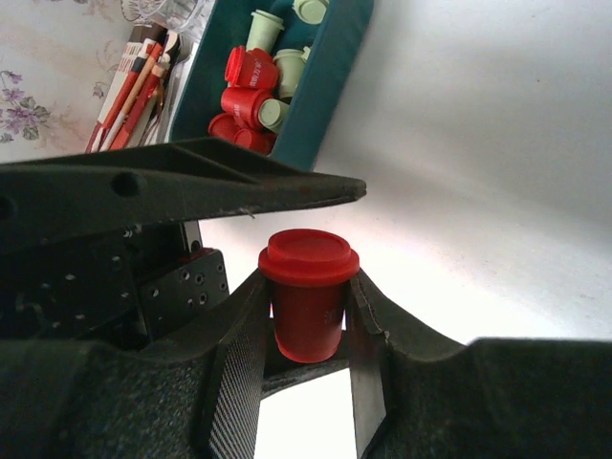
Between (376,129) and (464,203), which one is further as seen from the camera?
(376,129)

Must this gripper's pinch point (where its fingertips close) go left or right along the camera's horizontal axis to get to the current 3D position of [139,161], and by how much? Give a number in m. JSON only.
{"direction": "left", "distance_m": 0.055}

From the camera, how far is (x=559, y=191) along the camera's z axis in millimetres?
230

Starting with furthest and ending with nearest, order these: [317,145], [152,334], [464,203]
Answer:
[317,145] → [464,203] → [152,334]

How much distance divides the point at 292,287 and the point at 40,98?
27.09 inches

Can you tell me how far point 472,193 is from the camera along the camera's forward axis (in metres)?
0.26

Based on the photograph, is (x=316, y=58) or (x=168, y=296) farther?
(x=316, y=58)

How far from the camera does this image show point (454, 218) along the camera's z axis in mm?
266

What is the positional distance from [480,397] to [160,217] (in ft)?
0.38

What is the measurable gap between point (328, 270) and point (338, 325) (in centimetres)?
2.7

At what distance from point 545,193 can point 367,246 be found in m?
0.13

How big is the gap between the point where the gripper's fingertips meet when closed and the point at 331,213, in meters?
0.19

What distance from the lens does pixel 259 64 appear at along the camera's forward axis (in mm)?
338

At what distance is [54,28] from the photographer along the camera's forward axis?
0.59 metres

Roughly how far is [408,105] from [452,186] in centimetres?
8.0

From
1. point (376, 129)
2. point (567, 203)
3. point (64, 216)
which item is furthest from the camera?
point (376, 129)

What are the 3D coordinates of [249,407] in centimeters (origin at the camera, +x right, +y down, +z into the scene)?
(-1.4, 4.1, 8.7)

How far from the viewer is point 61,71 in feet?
2.01

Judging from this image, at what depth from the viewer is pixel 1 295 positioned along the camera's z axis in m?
0.12

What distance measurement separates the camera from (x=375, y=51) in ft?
1.08

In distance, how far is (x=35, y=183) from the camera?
10.3cm

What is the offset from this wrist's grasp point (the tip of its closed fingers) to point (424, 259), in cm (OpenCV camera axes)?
(9.0, 0.2, 12.6)

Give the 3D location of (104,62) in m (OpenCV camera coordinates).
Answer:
(-0.355, -0.294, 0.646)

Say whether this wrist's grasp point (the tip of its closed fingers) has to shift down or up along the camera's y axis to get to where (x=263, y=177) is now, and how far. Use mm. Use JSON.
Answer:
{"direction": "up", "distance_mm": 38}

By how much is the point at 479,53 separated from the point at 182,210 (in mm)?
255

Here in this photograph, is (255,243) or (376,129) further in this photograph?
(255,243)

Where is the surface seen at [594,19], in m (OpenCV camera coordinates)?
(0.178, -0.133, 0.233)
